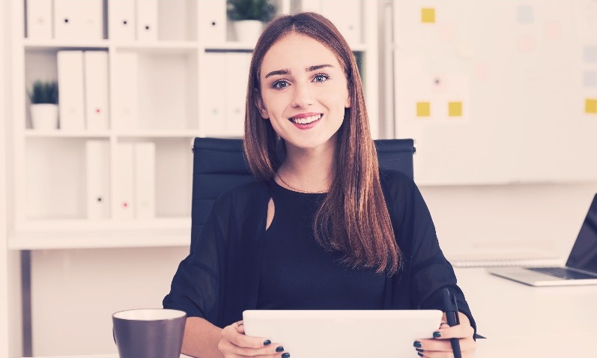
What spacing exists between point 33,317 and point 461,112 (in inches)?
82.8

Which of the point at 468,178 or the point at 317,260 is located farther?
the point at 468,178

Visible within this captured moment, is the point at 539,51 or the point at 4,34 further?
the point at 539,51

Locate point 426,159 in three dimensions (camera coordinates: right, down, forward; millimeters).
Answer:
(583, -90, 3035)

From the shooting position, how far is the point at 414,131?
3010 millimetres

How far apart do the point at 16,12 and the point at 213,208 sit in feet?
5.47

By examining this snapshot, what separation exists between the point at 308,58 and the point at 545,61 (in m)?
2.14

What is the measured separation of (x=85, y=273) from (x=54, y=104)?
758 millimetres

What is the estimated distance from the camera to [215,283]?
51.0 inches

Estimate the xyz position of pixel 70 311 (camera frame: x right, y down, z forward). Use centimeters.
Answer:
(-100, 58, 292)

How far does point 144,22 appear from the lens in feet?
8.86

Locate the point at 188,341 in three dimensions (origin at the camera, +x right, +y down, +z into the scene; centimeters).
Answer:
(-18, 27, 110)

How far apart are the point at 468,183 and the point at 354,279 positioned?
6.35 ft

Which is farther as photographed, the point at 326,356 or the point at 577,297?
the point at 577,297

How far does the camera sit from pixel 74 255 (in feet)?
9.57

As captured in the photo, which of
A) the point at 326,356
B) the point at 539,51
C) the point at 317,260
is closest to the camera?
the point at 326,356

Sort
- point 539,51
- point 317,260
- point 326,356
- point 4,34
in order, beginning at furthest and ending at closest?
1. point 539,51
2. point 4,34
3. point 317,260
4. point 326,356

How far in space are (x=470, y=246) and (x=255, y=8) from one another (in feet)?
4.87

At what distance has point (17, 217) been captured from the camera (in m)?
2.59

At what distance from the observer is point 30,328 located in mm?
2908

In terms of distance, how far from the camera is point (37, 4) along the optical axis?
8.55 feet

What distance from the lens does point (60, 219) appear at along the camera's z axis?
9.02ft

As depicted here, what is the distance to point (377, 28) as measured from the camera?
119 inches
